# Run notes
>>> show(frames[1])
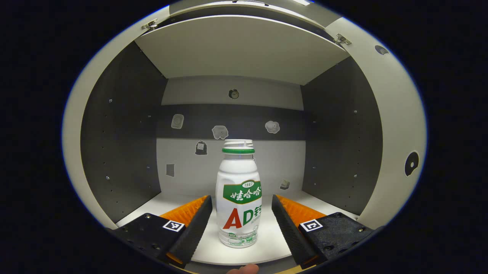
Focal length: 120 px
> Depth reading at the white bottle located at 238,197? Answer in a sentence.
The camera's distance to the white bottle located at 238,197 comes out to 4.5 inches.
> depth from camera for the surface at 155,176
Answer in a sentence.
By my estimate, the surface at 155,176 is 11.8 inches from the camera.
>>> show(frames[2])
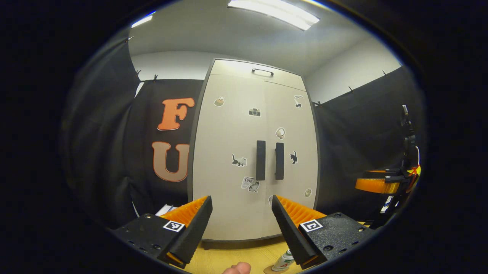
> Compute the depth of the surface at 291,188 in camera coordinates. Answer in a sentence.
From the lens, the surface at 291,188 is about 15.8 inches away.
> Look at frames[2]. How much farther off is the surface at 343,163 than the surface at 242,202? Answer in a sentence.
The surface at 343,163 is farther from the camera than the surface at 242,202 by 17.0 inches.
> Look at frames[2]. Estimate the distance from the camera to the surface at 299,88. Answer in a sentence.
The camera is separated from the surface at 299,88 by 21.7 inches.
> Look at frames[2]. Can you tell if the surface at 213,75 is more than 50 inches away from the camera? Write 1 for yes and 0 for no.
0
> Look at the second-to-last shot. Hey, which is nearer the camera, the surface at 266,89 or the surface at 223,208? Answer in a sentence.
Weighing the surface at 266,89 against the surface at 223,208 for camera distance, the nearer is the surface at 223,208.
